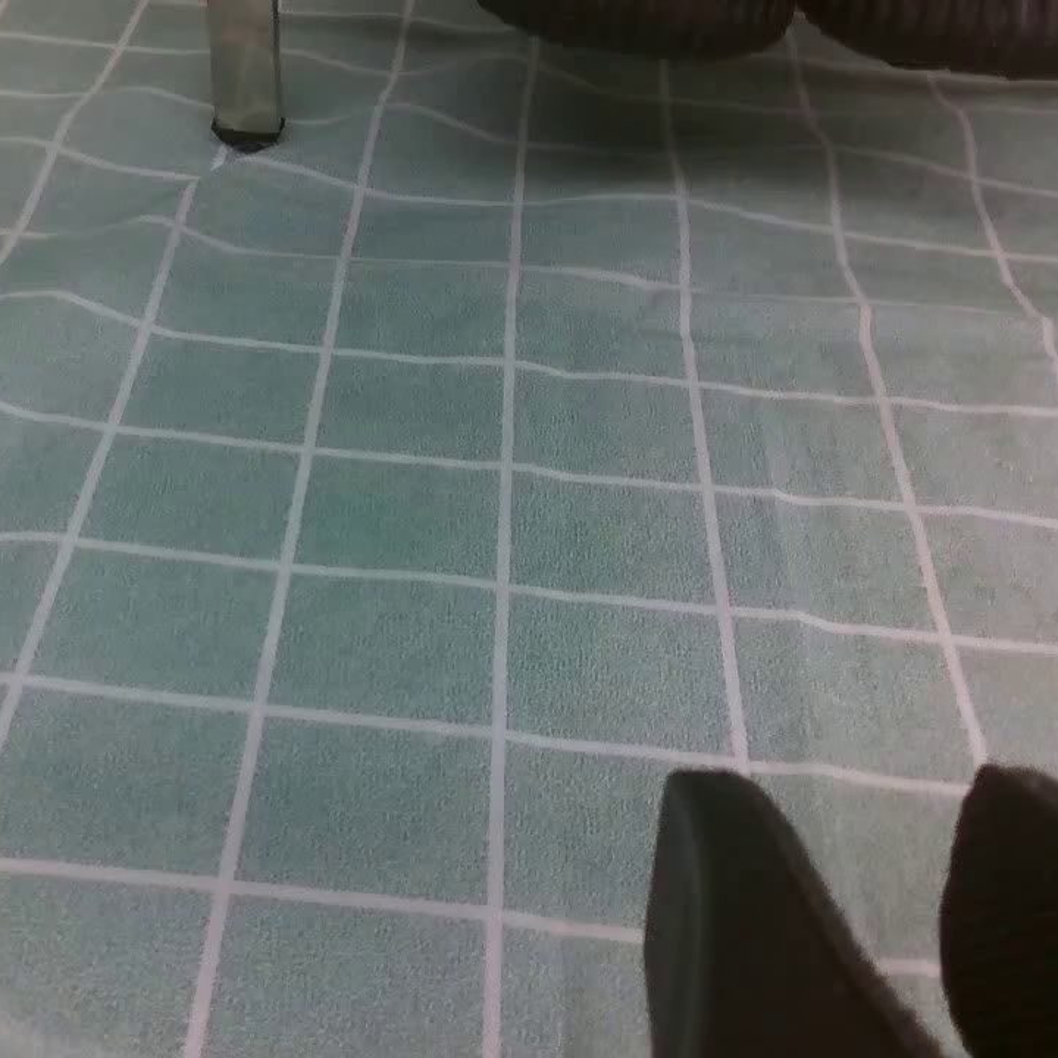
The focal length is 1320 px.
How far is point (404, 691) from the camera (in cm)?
26.9
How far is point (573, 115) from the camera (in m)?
0.439
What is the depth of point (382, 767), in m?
0.255
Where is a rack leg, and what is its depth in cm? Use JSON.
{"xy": [247, 72], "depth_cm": 40.1}
